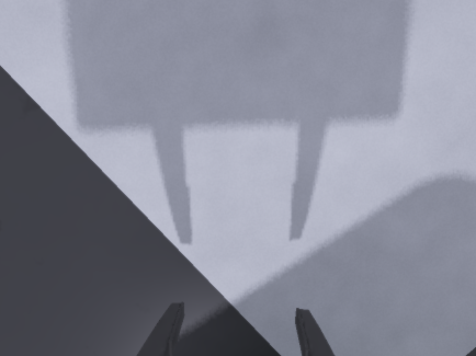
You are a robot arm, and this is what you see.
Operator: Would a move to the left bring the gripper in line with the point at (77, 4)?
Robot: yep
Operator: Would a move to the left bring the gripper in line with the point at (125, 201)?
Robot: yep
Operator: Would a move to the left bring the gripper in line with the point at (332, 335)?
Robot: nope
Operator: find the forward offset of the point at (77, 4) from the fingertips along the gripper's axis
[m]
Robot: 0.039m
Operator: distance from camera to the point at (332, 335), in m?
Robot: 0.137m
